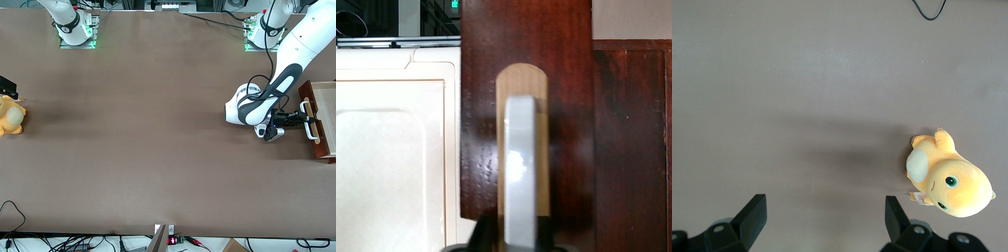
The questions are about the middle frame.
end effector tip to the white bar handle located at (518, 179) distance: 4.6 cm
